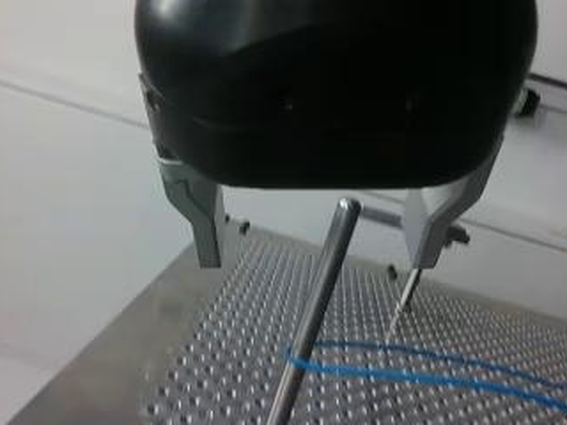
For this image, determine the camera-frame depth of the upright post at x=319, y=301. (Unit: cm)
27.0
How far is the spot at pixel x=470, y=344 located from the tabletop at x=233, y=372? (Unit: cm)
29.6
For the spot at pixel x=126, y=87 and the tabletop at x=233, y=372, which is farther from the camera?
spot at pixel x=126, y=87
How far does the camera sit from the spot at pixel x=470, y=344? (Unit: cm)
55.9
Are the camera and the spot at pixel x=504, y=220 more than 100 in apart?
no
